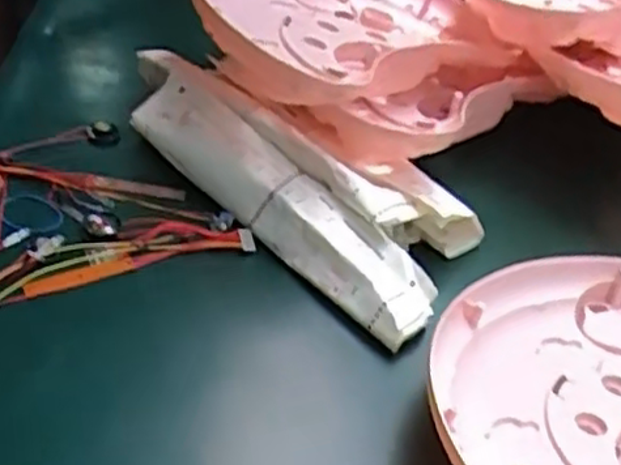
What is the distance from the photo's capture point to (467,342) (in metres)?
0.561

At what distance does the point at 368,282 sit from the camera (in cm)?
60.7

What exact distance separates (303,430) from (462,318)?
0.135 meters

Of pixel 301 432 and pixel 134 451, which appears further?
pixel 301 432

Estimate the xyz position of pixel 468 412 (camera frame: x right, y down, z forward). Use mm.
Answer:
(100, 113, 511)

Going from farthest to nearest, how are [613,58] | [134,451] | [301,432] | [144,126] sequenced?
[613,58]
[144,126]
[301,432]
[134,451]

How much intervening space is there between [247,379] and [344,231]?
0.143 m

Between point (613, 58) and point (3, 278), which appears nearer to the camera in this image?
point (3, 278)

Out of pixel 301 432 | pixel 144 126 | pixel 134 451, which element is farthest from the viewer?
pixel 144 126

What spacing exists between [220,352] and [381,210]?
161 mm

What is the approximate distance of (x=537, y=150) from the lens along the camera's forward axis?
884 mm

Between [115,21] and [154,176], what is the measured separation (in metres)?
0.236

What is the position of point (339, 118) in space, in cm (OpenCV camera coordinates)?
(2.3, -9.0, 68.9)

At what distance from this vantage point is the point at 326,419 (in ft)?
1.786

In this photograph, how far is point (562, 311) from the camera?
2.047 ft

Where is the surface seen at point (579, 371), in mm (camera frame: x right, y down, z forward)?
(187, 97, 568)

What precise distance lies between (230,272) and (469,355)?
0.184 meters

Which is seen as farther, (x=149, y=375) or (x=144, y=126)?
(x=144, y=126)

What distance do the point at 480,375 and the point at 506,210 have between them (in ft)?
1.361

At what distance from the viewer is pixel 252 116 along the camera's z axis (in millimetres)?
705

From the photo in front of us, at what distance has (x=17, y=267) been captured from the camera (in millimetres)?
577

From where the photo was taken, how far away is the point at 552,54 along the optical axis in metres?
0.732

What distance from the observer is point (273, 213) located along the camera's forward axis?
0.636m
